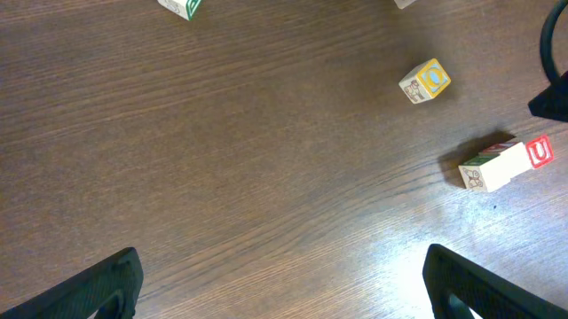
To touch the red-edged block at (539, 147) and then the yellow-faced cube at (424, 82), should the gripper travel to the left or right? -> Left.
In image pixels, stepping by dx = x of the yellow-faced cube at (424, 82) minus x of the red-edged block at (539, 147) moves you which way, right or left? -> Left.
